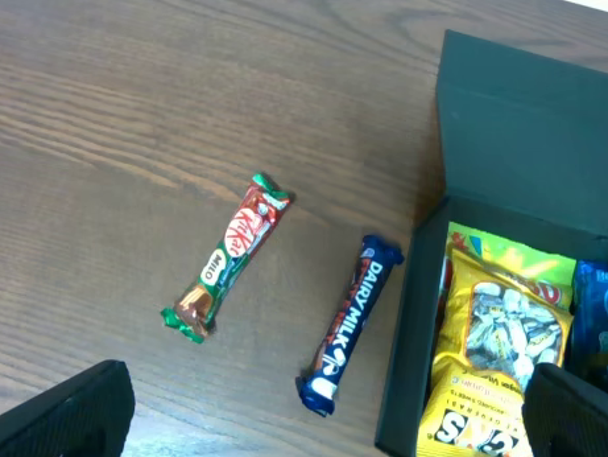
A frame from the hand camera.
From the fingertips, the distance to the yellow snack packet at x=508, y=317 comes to 0.248m.
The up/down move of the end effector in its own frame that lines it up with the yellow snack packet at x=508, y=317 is 0.116m down.
